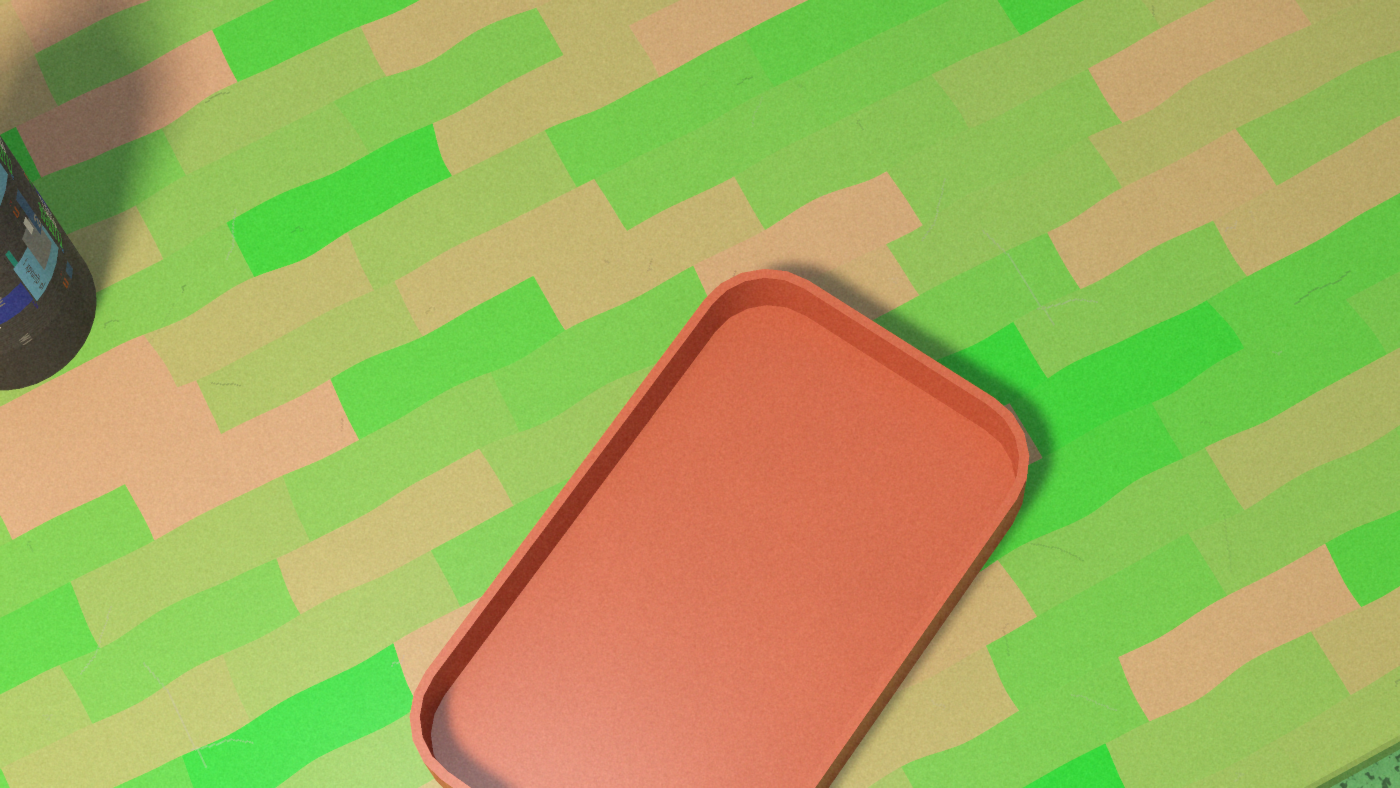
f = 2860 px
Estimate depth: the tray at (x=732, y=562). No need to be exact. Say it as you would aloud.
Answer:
one hundred nineteen centimetres
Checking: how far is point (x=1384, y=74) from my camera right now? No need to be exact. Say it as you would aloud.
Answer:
one hundred twenty-five centimetres
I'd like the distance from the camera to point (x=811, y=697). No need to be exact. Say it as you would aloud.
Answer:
one hundred seventeen centimetres
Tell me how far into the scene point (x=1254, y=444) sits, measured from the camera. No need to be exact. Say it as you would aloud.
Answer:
one hundred twenty centimetres
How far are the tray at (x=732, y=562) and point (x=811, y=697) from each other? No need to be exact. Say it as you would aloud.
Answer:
seven centimetres
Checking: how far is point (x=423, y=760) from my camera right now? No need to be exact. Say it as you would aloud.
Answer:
one hundred thirteen centimetres
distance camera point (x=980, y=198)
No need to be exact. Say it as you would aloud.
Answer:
one hundred twenty-four centimetres
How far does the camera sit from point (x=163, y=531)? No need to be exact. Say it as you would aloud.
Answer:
one hundred twenty-one centimetres
